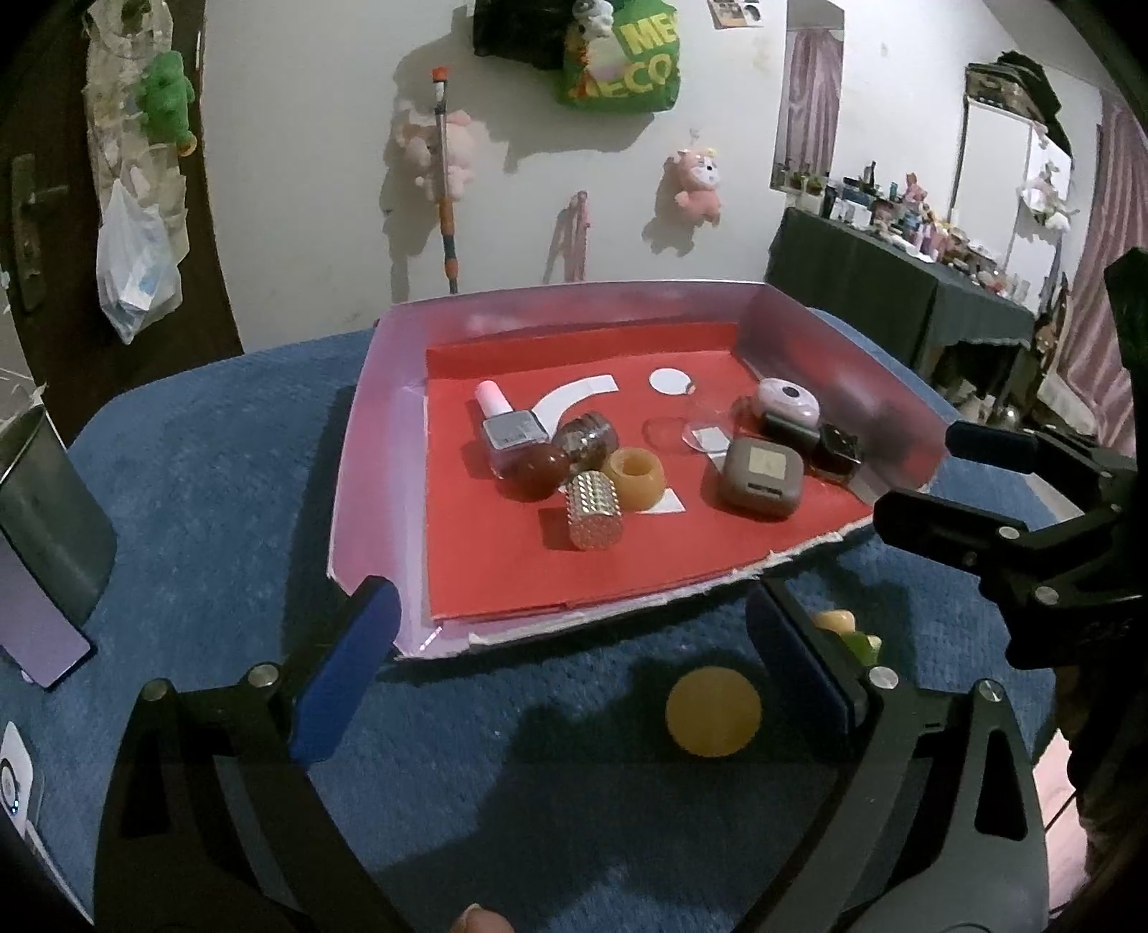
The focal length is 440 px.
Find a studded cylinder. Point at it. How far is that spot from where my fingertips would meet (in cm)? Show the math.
Where the fingertips would meet: at (569, 574), depth ≈ 13.1 cm
Studded cylinder: at (594, 512), depth ≈ 19.6 cm
Forward = object depth − fingertip depth = 19.6 − 13.1 = 6.5 cm
Right of the fingertips ≈ 1.1 cm
Down from the fingertips ≈ -1.1 cm
Total distance = √(forward² + right² + down²) = √(6.5² + 1.1² + (-1.1)²) = 6.7 cm
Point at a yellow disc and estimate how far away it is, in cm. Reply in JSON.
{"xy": [712, 711], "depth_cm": 13.7}
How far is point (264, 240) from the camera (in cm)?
90.5
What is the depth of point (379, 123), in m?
0.81
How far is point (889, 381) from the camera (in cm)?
23.7
